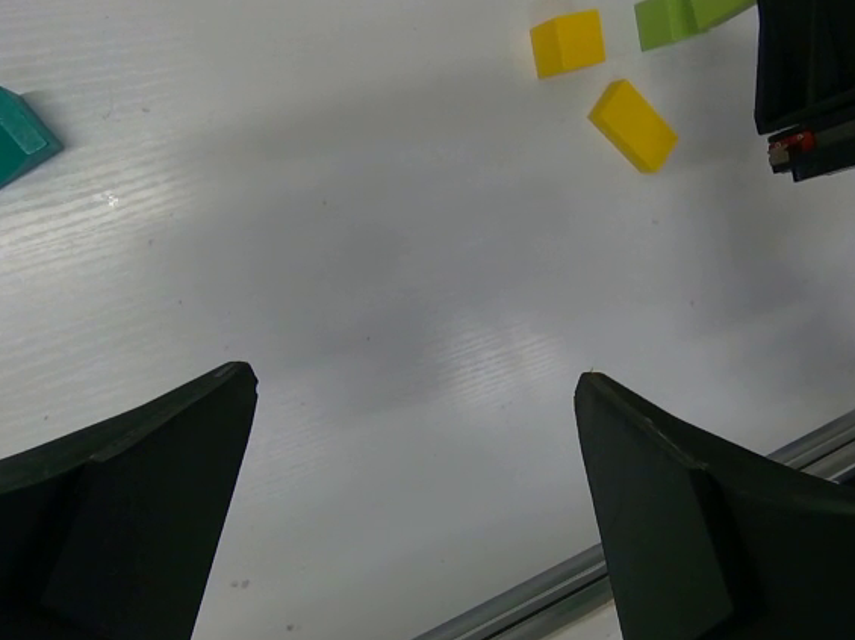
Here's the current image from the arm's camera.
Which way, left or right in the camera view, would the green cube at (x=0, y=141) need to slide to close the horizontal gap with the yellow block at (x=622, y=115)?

Right

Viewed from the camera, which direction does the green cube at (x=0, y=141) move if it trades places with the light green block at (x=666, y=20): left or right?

Right

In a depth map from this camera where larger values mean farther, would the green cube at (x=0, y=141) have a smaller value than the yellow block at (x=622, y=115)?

Yes

